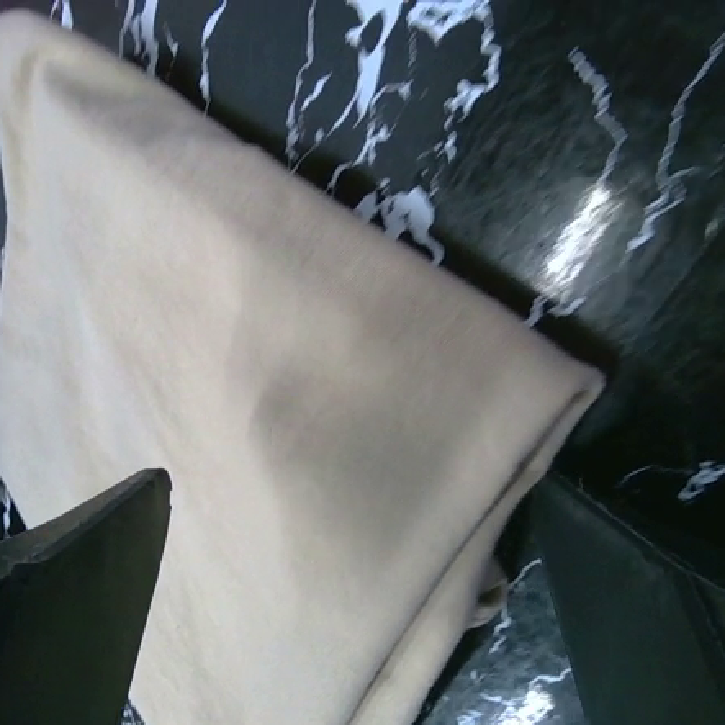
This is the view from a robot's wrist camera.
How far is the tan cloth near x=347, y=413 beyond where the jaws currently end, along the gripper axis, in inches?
0.5
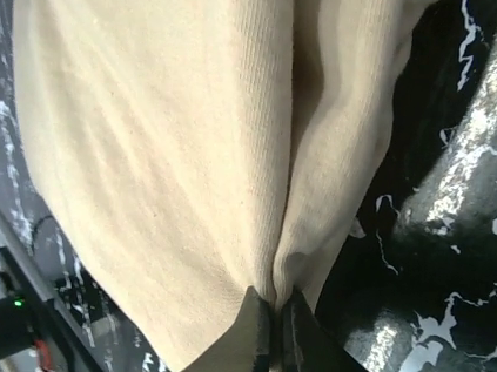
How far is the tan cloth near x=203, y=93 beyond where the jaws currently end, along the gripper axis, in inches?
1.5
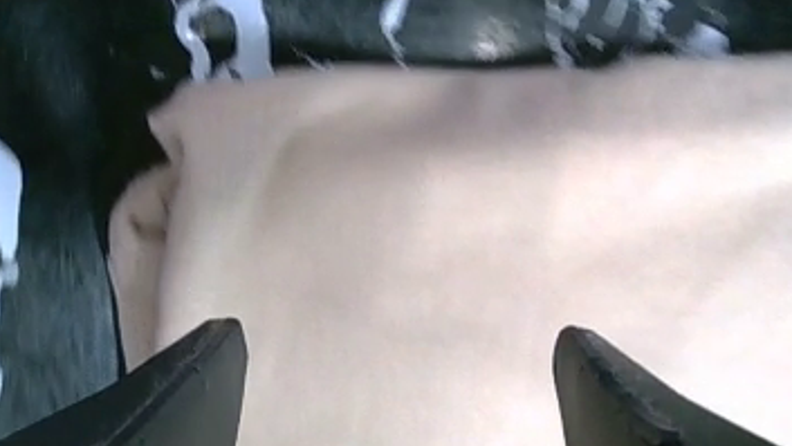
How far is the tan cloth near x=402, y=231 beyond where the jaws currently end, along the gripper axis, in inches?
1.7
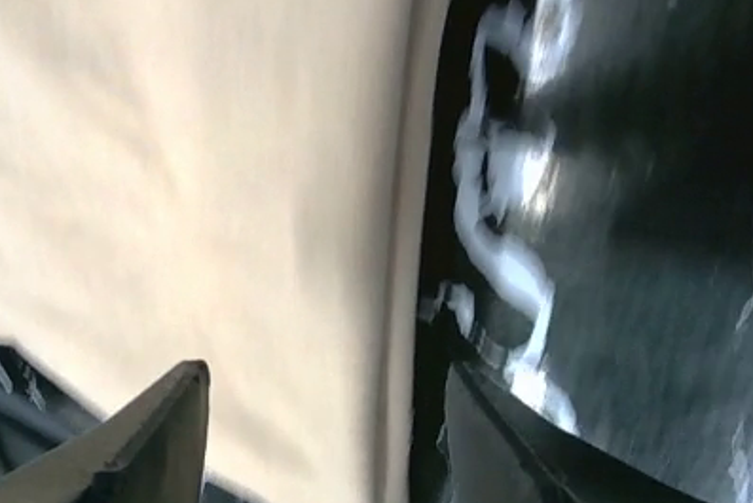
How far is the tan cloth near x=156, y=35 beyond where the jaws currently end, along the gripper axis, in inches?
3.1
